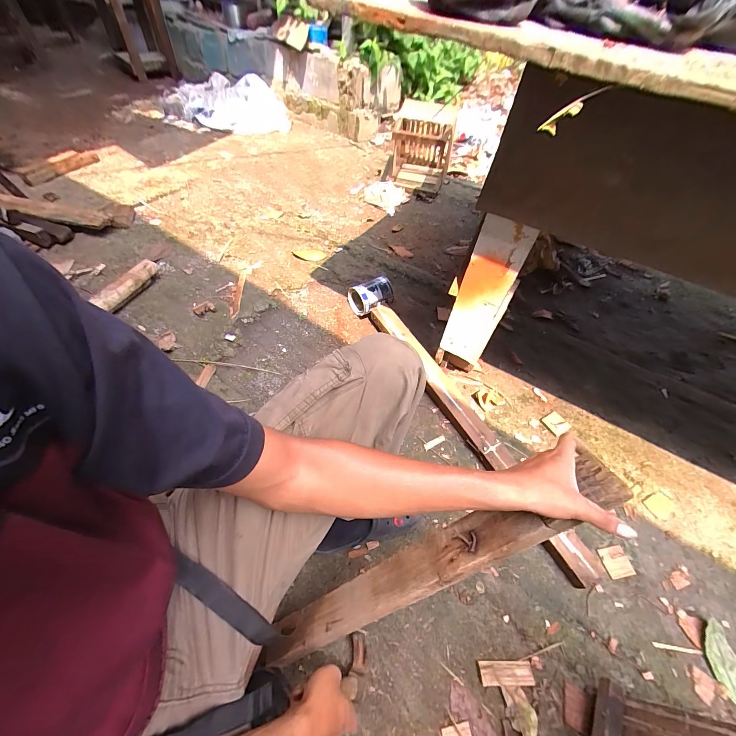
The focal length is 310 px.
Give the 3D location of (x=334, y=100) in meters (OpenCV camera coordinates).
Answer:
(-0.228, -1.820, 2.140)

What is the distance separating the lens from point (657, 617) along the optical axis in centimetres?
65.7

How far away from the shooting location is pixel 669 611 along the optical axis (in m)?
0.667

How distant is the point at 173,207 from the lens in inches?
56.54

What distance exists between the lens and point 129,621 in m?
0.243

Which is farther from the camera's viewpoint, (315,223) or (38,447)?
(315,223)

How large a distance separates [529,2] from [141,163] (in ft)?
6.335

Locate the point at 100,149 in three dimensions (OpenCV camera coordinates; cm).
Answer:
(-140.5, -115.1, 165.3)

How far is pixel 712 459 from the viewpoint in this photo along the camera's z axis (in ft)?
2.880

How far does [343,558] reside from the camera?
0.677 meters

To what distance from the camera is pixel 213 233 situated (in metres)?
1.332

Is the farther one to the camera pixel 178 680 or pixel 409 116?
pixel 409 116

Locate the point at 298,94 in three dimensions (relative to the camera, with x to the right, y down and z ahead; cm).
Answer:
(-47.8, -187.4, 215.0)

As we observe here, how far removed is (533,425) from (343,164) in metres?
1.801

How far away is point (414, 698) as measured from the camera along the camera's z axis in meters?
0.556

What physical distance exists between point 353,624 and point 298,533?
0.770 ft

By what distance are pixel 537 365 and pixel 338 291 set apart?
0.756 metres

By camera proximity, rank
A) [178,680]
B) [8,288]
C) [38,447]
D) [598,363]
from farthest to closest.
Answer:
[598,363]
[178,680]
[38,447]
[8,288]

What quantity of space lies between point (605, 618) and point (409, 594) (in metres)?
0.523

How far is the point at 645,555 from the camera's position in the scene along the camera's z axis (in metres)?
0.728

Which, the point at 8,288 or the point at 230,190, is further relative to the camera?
the point at 230,190

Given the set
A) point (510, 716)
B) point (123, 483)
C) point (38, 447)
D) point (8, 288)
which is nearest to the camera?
point (8, 288)

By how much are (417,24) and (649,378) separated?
1147 mm
